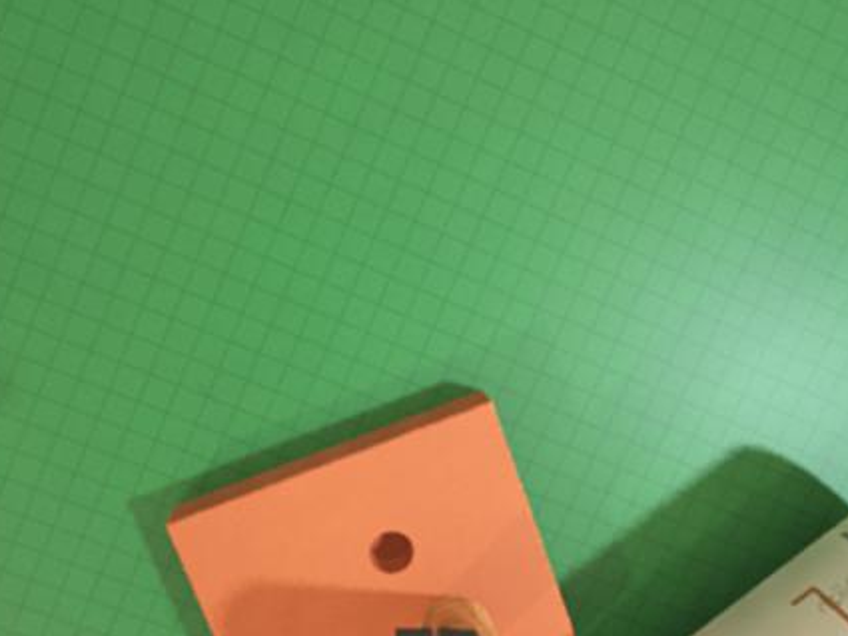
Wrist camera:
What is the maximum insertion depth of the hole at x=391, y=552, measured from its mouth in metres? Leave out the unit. 0.010
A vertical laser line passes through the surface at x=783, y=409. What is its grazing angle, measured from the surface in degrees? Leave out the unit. 90
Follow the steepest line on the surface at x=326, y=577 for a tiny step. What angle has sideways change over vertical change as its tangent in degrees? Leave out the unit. 90
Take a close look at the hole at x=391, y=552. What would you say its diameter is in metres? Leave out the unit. 0.013
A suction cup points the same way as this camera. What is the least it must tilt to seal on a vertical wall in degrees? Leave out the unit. 79
